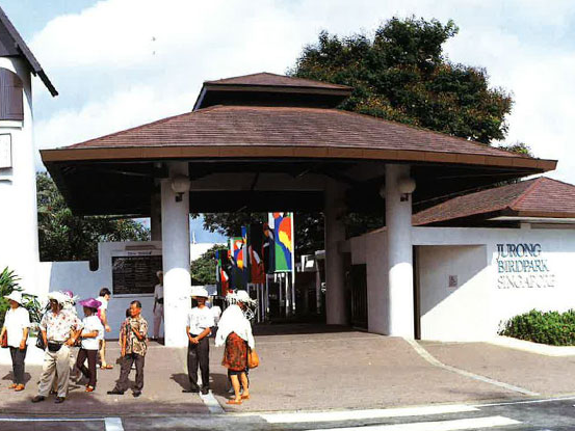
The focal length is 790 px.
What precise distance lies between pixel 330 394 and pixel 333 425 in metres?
2.49

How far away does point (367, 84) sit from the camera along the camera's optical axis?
29.4m

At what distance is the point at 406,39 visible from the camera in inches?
1198

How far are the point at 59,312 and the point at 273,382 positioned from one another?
3.96 metres

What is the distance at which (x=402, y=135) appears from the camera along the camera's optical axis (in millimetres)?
19849

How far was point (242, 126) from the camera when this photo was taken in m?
19.2

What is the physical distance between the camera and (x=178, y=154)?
16708mm

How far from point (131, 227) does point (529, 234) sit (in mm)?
29525

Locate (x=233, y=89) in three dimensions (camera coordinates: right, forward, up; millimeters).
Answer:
(-1480, 21759, 3446)

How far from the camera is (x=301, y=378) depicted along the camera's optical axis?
1447 cm

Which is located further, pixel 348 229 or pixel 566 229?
pixel 348 229

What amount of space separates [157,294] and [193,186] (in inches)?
201

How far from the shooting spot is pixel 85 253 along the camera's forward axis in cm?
3941

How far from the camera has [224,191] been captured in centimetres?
2533

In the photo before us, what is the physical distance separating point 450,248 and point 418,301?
197 centimetres

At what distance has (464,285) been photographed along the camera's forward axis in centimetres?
2025

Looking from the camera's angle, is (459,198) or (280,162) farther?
(459,198)

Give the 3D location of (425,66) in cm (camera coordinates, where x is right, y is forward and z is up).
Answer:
(539, 3086, 580)

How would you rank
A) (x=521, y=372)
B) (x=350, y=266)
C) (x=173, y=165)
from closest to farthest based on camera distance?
(x=521, y=372) → (x=173, y=165) → (x=350, y=266)

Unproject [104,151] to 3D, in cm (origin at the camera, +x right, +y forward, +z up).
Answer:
(-380, 1654, 134)

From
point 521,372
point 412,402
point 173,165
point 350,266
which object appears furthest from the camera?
point 350,266

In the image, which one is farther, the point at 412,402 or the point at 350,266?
the point at 350,266

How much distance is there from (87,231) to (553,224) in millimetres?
25544
